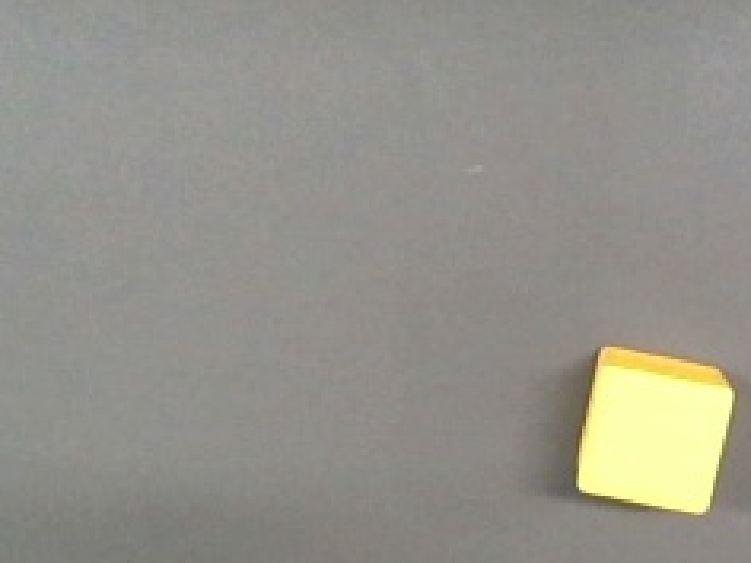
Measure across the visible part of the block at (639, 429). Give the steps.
True size: about 5.6 cm
Edge pixels: (580, 417), (726, 447)
Size in the image = sqrt((726 - 580)^2 + (447 - 417)^2) = 149 px
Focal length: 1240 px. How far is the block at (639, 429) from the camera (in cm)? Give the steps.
Depth = focal length * true size / size in the image = 1240 * 5.6 / 149 = 46.6 cm
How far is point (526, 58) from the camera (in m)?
0.482
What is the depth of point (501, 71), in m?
0.483
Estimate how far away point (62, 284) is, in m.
0.506
